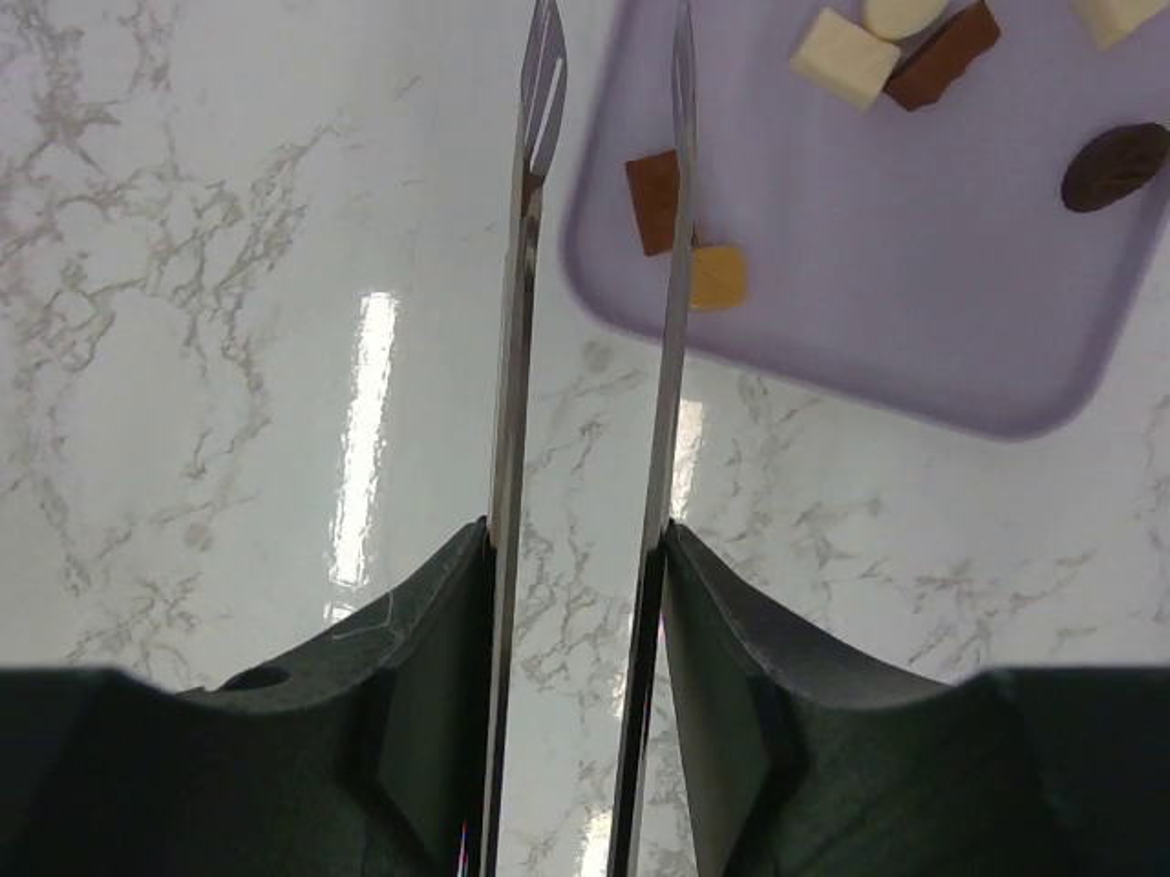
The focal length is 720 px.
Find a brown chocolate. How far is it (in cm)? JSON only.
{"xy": [920, 81], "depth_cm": 25.6}
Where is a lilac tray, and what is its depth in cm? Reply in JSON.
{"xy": [927, 284], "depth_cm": 28.4}
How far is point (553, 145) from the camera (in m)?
0.28
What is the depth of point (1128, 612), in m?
0.31
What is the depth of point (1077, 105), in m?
0.27
